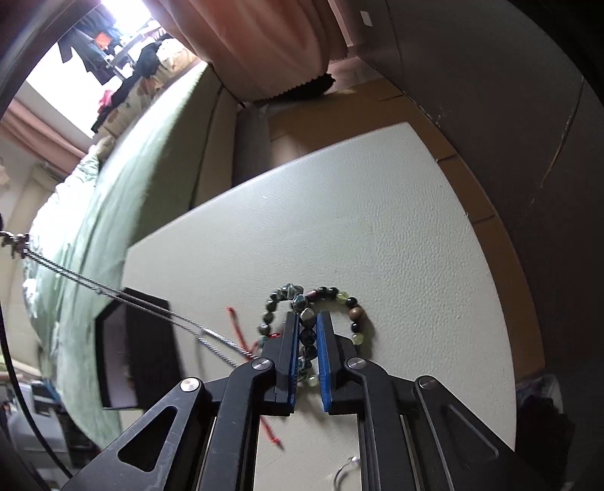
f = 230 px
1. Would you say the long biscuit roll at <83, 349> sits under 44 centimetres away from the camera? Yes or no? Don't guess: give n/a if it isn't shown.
n/a
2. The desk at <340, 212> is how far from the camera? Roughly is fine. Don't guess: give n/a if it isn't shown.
Around 18 centimetres.
